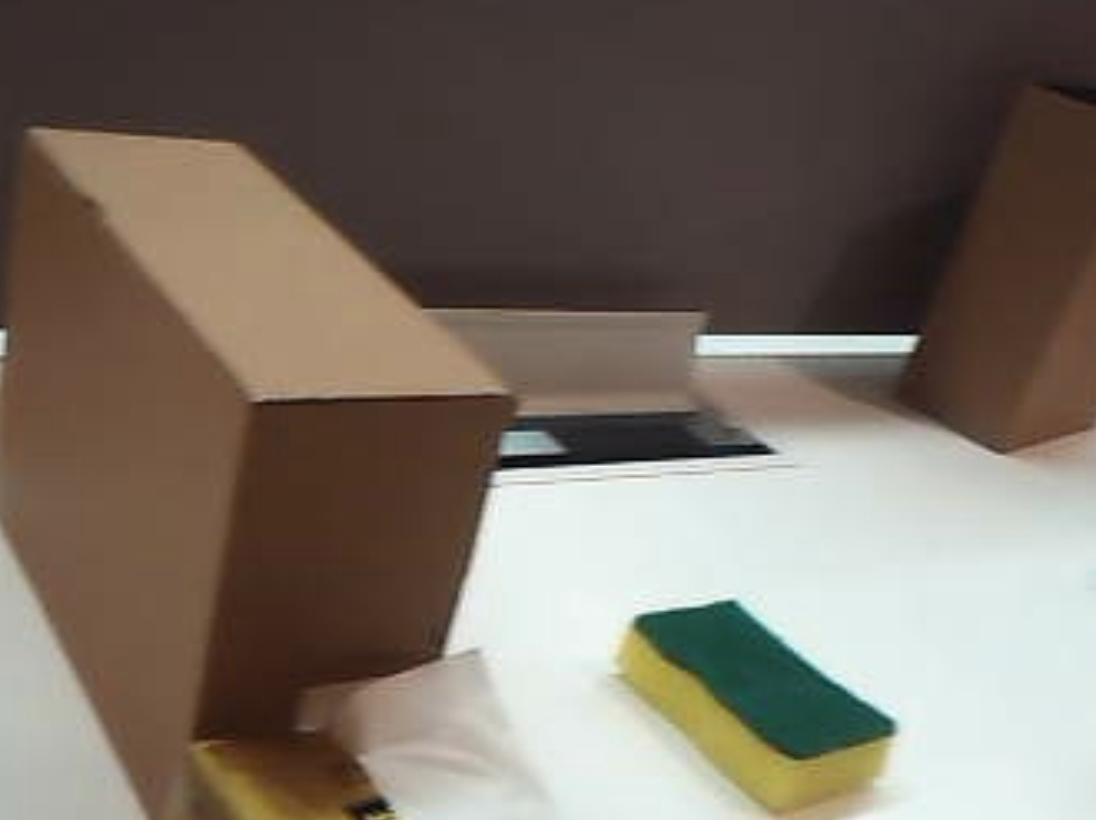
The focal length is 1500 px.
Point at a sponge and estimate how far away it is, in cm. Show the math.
Position in the image: (798, 741)
Opposite edges: (636, 618), (859, 786)
Apparent span = √((859 − 636)² + (786 − 618)²) = 279 px
Real span ≈ 11.5 cm
Distance from the camera = focal length × real span / apparent span = 1500 × 11.5 / 279 = 61.8 cm
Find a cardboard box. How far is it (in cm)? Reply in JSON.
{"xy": [244, 436], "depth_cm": 42.6}
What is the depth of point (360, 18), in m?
0.79
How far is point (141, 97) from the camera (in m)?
0.76
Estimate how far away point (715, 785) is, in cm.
61.7
